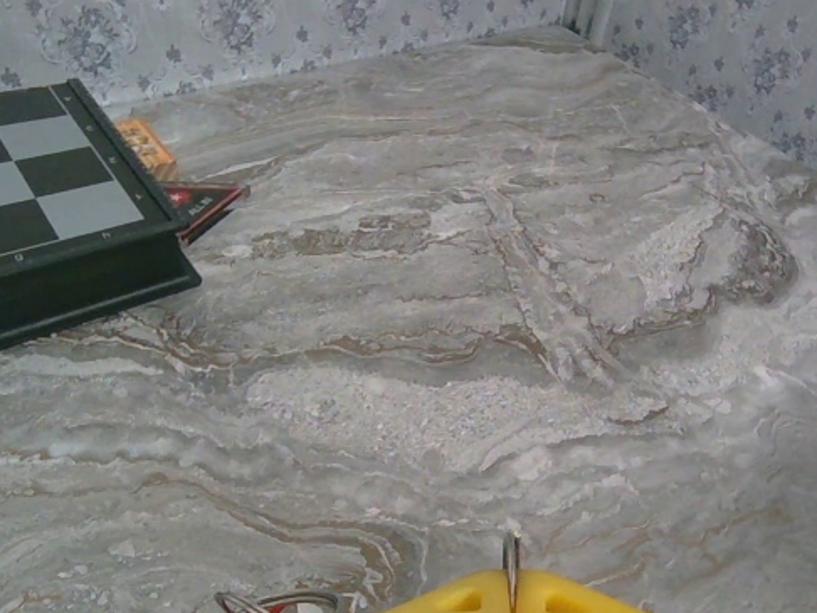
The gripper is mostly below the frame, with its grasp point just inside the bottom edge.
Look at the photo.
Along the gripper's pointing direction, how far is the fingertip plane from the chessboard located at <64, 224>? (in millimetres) 263 mm
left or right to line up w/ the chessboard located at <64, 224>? Left
